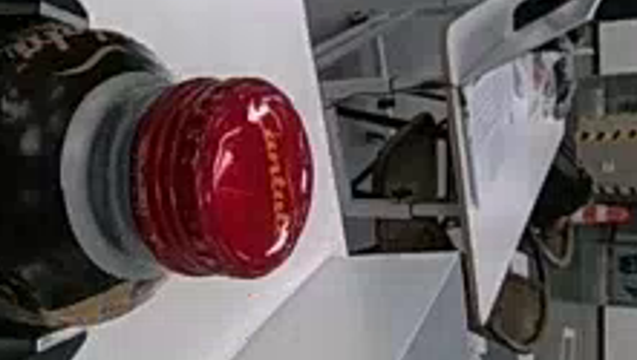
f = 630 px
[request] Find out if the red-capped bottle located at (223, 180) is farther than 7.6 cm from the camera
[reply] Yes.
